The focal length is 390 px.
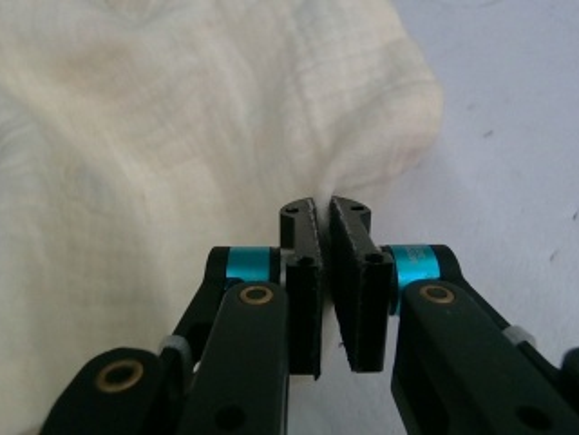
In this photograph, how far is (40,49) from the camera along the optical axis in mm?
173

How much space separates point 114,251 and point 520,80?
176 millimetres

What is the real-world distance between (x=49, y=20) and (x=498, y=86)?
19.8 cm

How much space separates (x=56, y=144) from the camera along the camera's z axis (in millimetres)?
160

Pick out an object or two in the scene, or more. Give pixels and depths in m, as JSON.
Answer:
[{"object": "cloth", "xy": [132, 182], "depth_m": 0.150}]

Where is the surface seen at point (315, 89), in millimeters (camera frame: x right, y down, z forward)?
(9, -42, 129)

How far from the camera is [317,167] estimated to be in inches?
4.76

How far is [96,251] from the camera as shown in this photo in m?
0.132

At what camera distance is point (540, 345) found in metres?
0.118

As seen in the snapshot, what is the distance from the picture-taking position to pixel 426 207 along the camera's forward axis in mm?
142

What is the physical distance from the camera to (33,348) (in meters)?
0.097

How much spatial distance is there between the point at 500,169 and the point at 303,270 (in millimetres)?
107

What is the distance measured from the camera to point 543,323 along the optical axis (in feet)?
0.398

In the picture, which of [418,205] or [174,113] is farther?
[174,113]

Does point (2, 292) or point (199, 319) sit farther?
point (2, 292)

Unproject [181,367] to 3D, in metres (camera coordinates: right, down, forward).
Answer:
(-0.017, 0.024, 0.063)

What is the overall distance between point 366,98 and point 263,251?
6.4cm

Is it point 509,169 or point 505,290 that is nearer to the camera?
point 505,290
